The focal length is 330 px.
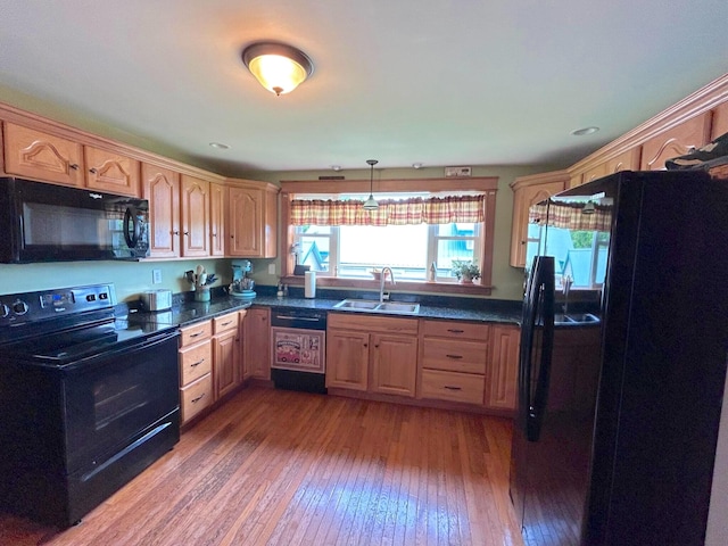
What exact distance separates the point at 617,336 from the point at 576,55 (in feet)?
3.83

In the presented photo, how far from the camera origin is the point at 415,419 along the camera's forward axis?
280 cm

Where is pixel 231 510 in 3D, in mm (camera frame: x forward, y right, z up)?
(1771, -710, -1270)

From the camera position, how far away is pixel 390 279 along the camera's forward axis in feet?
11.5

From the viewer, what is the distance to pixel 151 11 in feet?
3.77

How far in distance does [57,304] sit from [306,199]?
7.46 feet

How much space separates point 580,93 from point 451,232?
185cm

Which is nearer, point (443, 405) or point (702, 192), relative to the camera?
point (702, 192)

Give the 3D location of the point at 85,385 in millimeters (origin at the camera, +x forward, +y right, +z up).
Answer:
(1670, -1405, -566)

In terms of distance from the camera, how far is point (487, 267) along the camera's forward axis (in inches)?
129

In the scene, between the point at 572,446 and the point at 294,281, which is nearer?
the point at 572,446

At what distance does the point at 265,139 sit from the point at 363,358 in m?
2.02

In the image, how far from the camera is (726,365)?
837 millimetres

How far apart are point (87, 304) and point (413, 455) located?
242 cm

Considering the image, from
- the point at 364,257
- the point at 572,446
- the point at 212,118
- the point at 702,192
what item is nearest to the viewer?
the point at 702,192

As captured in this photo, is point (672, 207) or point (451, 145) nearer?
point (672, 207)

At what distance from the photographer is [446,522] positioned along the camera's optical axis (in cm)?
174

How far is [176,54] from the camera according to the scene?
1399 millimetres

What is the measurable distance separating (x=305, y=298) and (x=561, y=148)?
2701mm

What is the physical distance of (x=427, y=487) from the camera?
200 centimetres

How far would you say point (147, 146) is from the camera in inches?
104

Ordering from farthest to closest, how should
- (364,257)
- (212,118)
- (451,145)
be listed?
(364,257), (451,145), (212,118)

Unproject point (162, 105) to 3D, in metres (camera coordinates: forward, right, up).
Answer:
(1.93, -1.18, 0.98)
